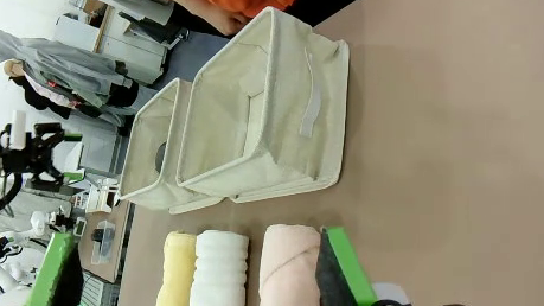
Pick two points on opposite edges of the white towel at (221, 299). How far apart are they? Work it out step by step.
Actual size ~ 8.1 cm
Opposite edges: (191, 295), (244, 302)
Size in the image = sqrt((244 - 191)**2 + (302 - 295)**2) = 53 px
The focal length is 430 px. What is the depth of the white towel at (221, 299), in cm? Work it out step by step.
Distance from the camera = focal length * actual size / size in the image = 430 * 8.1 / 53 = 65.7 cm
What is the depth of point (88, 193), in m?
2.804
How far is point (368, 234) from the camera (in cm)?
46.7
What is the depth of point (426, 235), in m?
0.393
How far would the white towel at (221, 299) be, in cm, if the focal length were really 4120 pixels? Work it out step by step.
Distance from the camera = focal length * actual size / size in the image = 4120 * 8.1 / 53 = 629.7 cm
